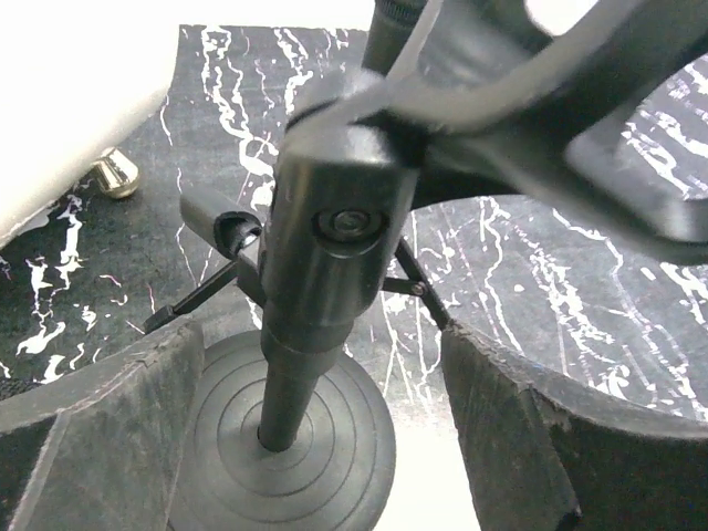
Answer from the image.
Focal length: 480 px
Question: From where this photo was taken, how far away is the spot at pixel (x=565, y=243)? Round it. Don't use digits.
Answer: thirty-four centimetres

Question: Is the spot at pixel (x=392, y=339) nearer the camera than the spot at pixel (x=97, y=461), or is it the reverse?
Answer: the spot at pixel (x=97, y=461)

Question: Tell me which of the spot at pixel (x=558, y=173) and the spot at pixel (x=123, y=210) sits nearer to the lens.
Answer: the spot at pixel (x=558, y=173)

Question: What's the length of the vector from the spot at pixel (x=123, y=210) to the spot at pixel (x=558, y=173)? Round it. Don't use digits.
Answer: twenty-eight centimetres

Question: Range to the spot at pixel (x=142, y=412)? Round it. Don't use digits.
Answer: ten centimetres

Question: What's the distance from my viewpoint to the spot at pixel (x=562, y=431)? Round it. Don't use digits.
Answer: eight centimetres

